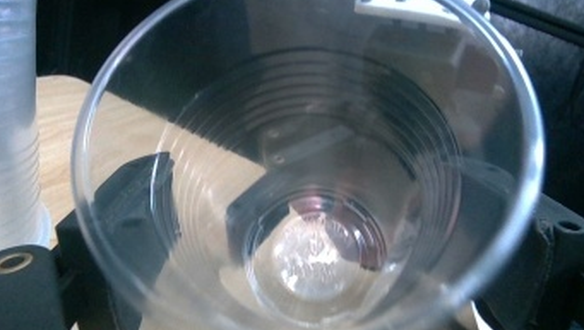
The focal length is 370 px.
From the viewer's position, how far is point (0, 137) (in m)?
0.11

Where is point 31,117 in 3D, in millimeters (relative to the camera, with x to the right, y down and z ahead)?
(-88, -16, 119)

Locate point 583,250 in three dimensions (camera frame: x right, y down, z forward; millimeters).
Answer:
(53, 16, 70)

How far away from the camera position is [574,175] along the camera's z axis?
3.129 feet

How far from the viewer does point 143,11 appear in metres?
1.29

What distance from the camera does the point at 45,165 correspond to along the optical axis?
1.078 feet

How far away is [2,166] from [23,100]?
0.073 ft

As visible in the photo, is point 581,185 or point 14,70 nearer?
point 14,70

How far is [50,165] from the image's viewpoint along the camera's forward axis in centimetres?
33.2

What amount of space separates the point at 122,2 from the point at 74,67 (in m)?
0.32

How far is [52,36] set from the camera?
1.32 m

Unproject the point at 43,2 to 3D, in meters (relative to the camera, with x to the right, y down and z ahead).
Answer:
(-0.897, -0.588, 1.278)

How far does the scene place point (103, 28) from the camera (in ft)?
4.30

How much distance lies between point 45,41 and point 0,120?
1.56m

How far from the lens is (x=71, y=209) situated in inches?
11.44

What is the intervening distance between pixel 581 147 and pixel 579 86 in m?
0.15

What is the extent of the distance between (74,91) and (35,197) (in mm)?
430

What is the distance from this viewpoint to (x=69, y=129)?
39.9cm

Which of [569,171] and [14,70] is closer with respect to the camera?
[14,70]
